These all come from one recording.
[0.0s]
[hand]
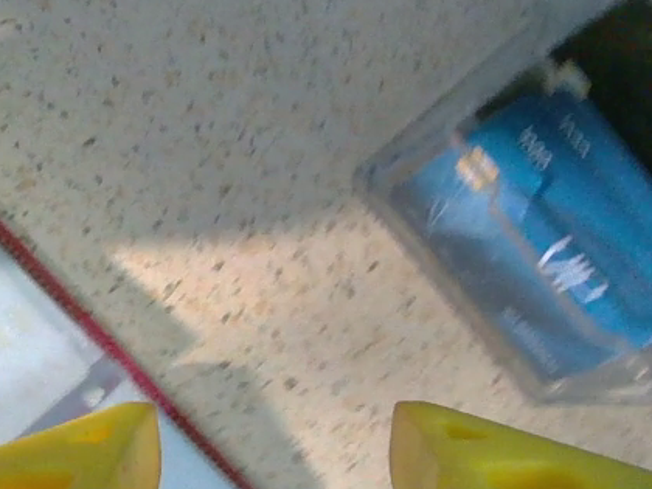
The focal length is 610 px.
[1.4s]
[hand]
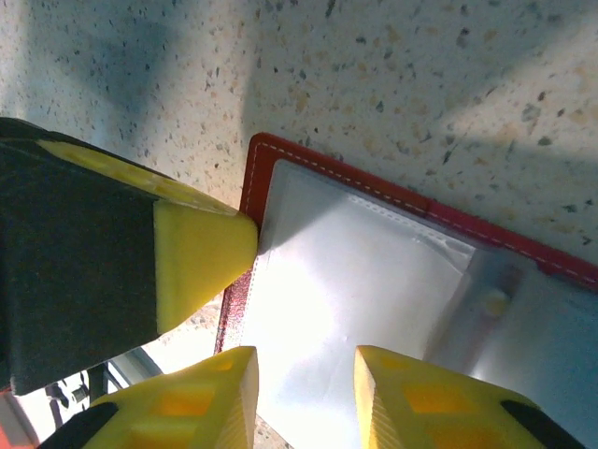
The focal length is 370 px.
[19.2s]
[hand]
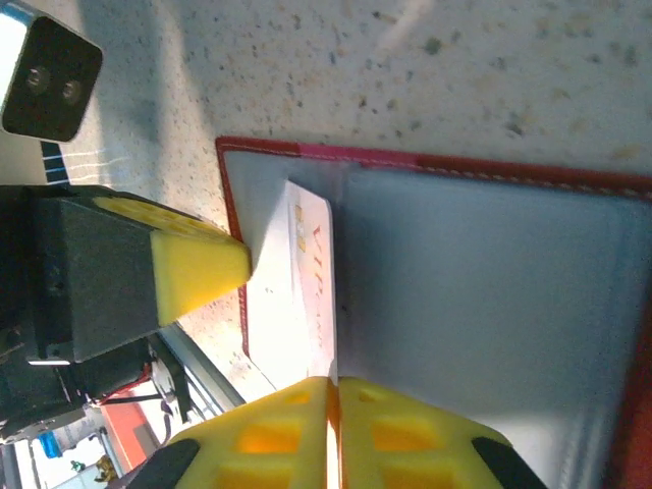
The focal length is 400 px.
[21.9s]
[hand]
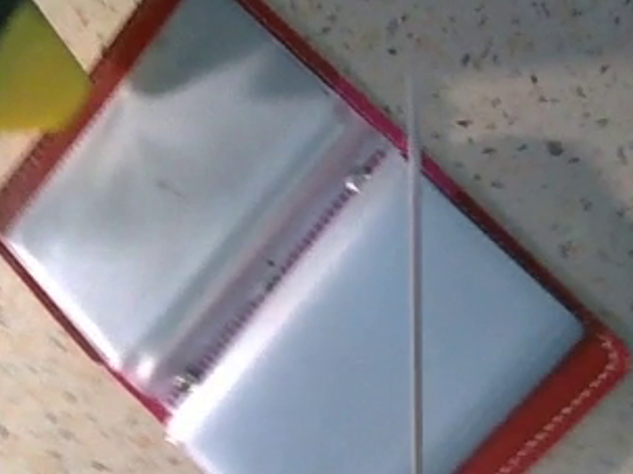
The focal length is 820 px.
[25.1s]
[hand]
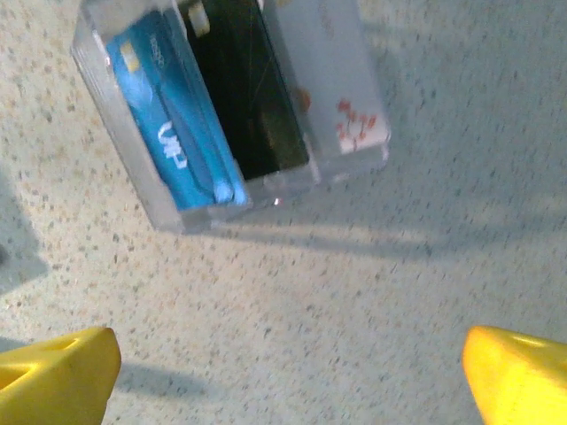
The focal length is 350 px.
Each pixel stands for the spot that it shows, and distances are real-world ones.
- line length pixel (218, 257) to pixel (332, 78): 120 millimetres
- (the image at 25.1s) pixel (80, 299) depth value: 195 millimetres
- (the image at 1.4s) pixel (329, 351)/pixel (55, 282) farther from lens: pixel (329, 351)
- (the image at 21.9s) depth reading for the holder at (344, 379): 200 millimetres
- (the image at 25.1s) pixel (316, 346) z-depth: 241 millimetres
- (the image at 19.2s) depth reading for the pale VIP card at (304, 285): 133 millimetres
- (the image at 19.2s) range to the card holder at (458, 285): 92 millimetres
